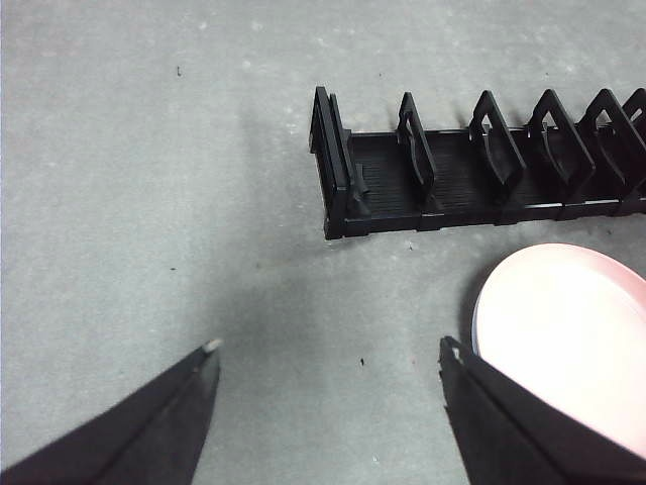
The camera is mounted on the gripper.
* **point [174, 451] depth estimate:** 95 mm
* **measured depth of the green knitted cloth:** not in view
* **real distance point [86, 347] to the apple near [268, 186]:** apple not visible
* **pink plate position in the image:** [565, 338]
